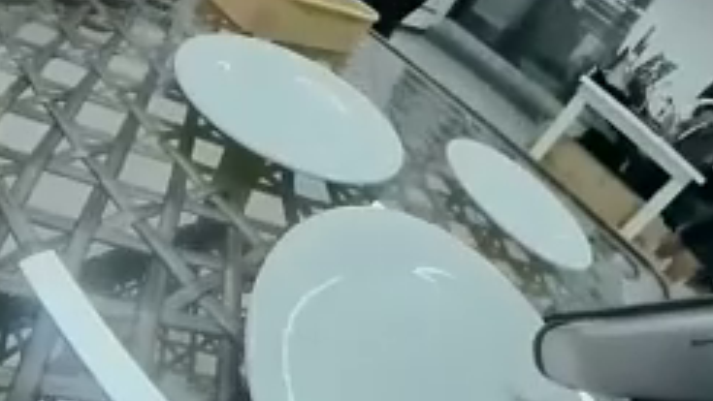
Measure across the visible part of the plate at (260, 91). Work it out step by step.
Real size ~ 15.5 cm
Edges: (176, 53), (399, 165)
Size in pixels = sqrt((399 - 176)**2 + (165 - 53)**2) = 250 px
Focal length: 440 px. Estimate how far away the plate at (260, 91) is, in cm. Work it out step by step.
Distance from the camera = focal length * real size / size in pixels = 440 * 15.5 / 250 = 27.3 cm
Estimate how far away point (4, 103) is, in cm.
16.6
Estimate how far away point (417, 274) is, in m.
0.207
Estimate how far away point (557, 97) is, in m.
4.820
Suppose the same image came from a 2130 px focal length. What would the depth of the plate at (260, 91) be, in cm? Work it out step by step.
Distance from the camera = focal length * real size / size in pixels = 2130 * 15.5 / 250 = 132.1 cm
